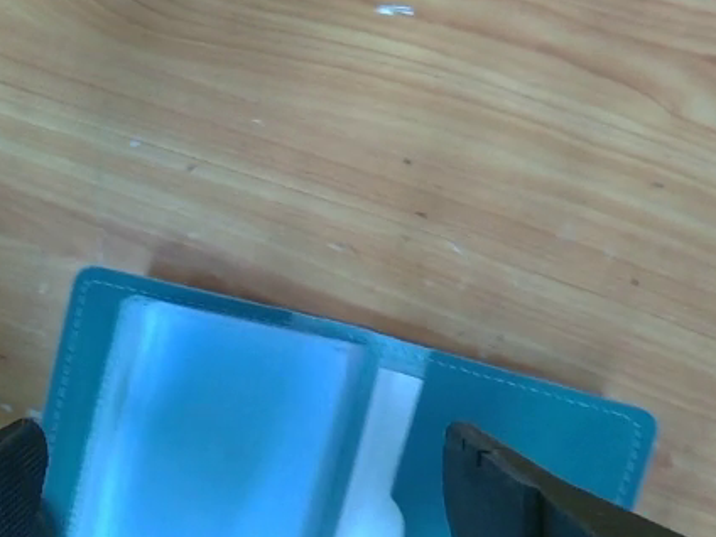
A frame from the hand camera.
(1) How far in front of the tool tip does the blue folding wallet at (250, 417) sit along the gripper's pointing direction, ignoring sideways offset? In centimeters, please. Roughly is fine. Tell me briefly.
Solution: 2 centimeters.
